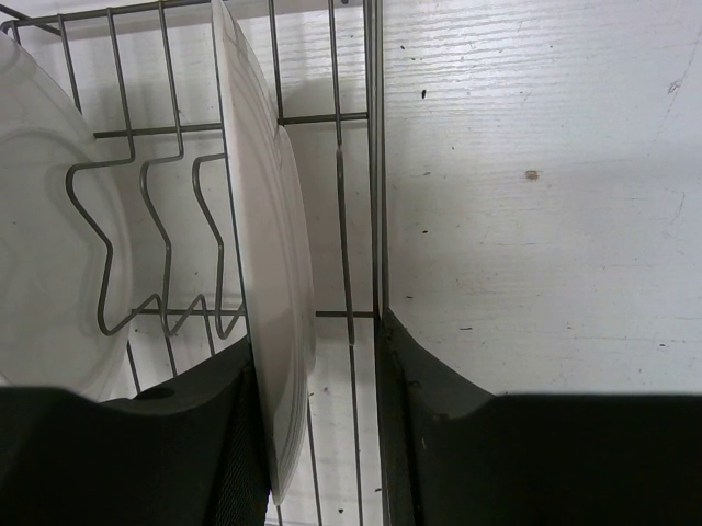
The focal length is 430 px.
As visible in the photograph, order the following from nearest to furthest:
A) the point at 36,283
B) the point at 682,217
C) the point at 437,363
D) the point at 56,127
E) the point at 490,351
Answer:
1. the point at 437,363
2. the point at 36,283
3. the point at 56,127
4. the point at 682,217
5. the point at 490,351

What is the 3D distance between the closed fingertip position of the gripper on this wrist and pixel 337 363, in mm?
143

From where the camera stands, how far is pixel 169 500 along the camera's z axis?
0.053 metres

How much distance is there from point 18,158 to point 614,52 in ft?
0.884

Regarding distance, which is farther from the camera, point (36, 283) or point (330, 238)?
point (330, 238)

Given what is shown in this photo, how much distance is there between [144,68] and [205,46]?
0.139ft

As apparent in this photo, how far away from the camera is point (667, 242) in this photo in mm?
225

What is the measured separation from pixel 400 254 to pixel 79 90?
0.224 m

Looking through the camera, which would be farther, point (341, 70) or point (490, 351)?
point (490, 351)

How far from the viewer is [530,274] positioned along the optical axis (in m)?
0.244

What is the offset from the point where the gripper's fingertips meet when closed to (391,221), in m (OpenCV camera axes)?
(0.029, -0.044, 0.102)

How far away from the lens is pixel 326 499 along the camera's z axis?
1.058ft

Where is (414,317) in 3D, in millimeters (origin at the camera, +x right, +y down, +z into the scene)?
(39, 29, 266)

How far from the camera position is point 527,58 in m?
0.213

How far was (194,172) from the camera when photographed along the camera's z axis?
265 millimetres

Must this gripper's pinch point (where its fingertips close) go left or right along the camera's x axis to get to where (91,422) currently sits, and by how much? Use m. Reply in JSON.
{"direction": "left", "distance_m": 0.016}

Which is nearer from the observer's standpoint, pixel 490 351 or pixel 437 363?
pixel 437 363

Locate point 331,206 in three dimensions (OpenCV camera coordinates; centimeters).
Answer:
(-1.2, -3.7, 25.5)

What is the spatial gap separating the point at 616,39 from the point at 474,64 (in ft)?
0.217

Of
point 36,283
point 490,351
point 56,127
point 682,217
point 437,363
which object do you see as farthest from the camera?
point 490,351

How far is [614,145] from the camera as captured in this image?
0.217 m

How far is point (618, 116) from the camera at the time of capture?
0.698ft

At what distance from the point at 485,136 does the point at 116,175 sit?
9.01 inches

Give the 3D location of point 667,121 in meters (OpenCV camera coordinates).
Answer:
(0.156, -0.073, 0.209)

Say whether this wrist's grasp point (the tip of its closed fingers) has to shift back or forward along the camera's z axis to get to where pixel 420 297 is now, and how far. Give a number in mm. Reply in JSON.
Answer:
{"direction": "forward", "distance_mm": 112}

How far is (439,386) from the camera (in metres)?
0.082

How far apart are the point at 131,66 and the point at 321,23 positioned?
0.391 feet
